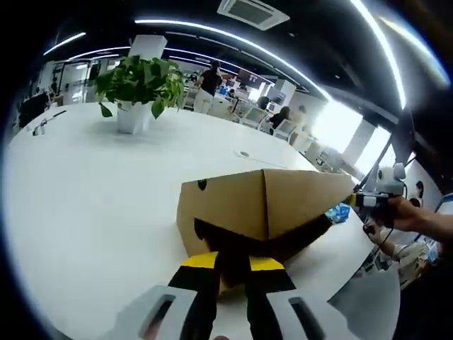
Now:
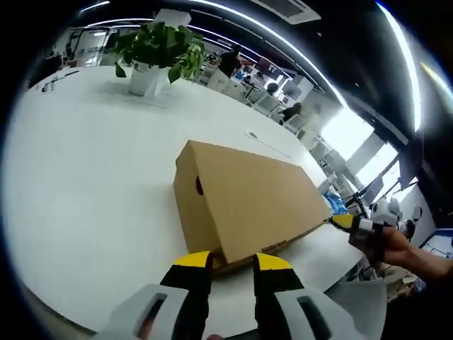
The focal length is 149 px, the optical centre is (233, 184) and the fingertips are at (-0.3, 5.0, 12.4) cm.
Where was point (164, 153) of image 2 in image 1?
[162, 191]
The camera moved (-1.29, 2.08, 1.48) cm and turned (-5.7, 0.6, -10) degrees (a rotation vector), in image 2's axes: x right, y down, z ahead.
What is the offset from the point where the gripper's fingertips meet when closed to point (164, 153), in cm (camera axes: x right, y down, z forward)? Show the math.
In image 1: (162, 191)
Lens distortion: too large to triangulate
Depth ≈ 27.9 cm
Right of the camera ≈ -14.1 cm
Down from the camera ≈ -6.4 cm
Offset = (right, down, depth) − fingertips = (-14.1, -6.4, 27.9) − (-0.3, 5.0, 12.4) = (-13.8, -11.4, 15.5) cm
If I closed now, would that point be between the fingertips? no
